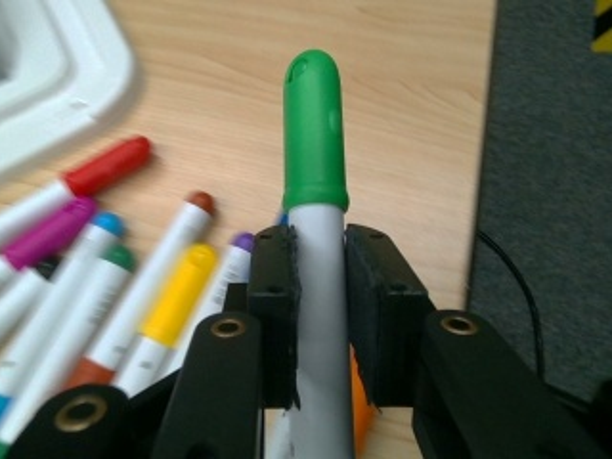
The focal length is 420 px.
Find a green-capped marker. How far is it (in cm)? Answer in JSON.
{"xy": [316, 134], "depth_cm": 11.4}
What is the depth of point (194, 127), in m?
0.235
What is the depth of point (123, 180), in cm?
22.5
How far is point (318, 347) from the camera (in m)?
0.091
